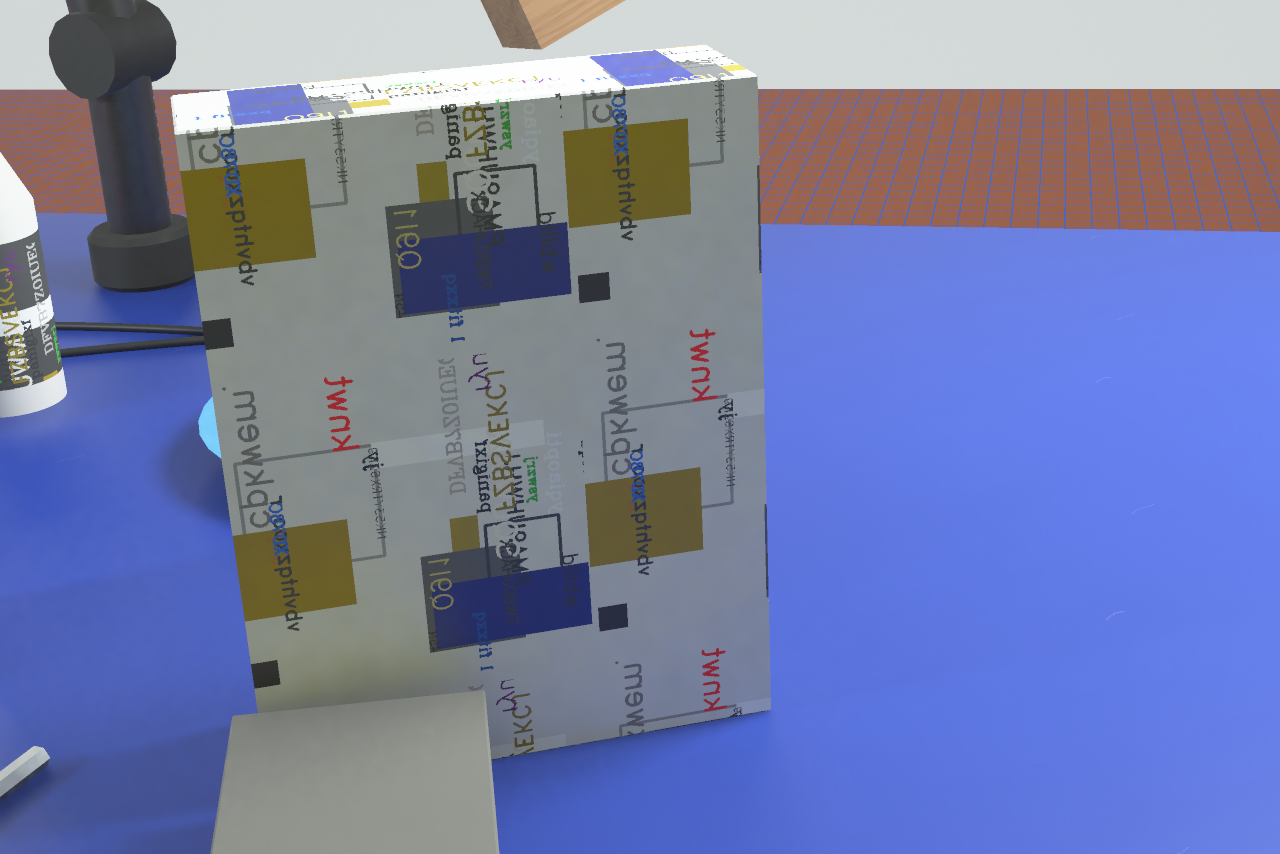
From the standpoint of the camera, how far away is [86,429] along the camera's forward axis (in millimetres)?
951

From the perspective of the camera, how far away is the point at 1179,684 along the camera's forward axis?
668 millimetres

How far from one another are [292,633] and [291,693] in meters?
0.02

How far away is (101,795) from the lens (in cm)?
63.2

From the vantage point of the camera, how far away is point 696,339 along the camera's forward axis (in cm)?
60.3

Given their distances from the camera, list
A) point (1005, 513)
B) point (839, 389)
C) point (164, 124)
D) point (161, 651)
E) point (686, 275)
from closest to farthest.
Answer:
point (686, 275), point (161, 651), point (1005, 513), point (839, 389), point (164, 124)

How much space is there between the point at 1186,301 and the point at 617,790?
577 millimetres

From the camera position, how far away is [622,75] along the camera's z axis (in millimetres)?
583

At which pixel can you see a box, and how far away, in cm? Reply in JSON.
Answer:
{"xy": [493, 387], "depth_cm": 59.1}

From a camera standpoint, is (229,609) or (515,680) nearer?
(515,680)

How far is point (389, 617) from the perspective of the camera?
61.1cm

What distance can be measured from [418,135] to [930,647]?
0.29 meters

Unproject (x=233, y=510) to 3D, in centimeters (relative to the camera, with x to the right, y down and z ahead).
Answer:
(-12.9, 2.7, 58.4)

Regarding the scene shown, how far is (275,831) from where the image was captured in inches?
21.21

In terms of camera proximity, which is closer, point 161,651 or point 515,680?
point 515,680

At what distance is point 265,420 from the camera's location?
0.57 meters

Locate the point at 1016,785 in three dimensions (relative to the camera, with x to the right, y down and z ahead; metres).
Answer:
(0.126, 0.120, 0.613)

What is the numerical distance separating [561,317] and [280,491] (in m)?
0.10
